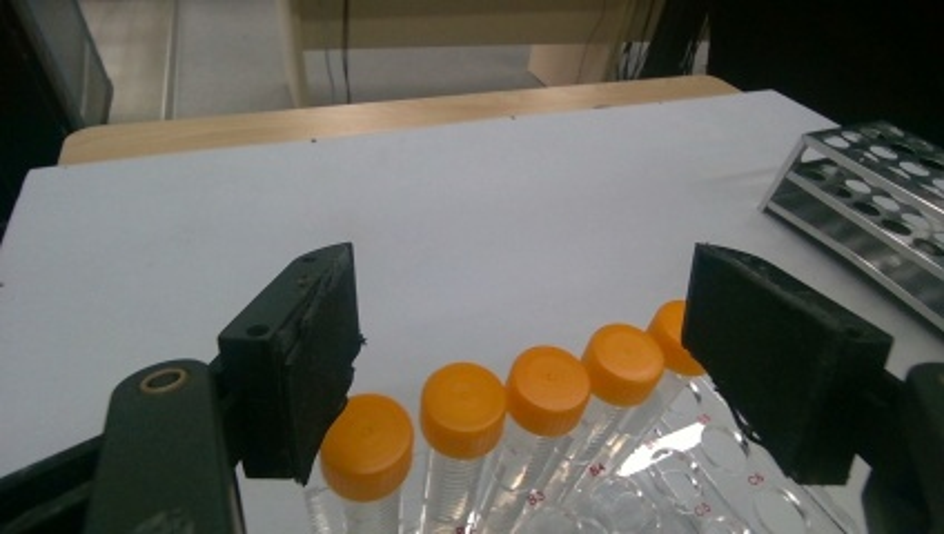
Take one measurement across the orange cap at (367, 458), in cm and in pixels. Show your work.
True size ≈ 2.2 cm
Edge pixels: (367, 394), (367, 499)
Size in pixels = 499 - 394 = 105 px
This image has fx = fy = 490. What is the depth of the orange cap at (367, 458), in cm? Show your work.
Distance from the camera = focal length · true size / size in pixels = 490 · 2.2 / 105 = 10.3 cm
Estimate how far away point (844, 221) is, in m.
0.370
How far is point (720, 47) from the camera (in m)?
1.429
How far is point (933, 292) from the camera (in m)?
0.322
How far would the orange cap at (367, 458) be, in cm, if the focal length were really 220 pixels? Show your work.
Distance from the camera = focal length · true size / size in pixels = 220 · 2.2 / 105 = 4.6 cm
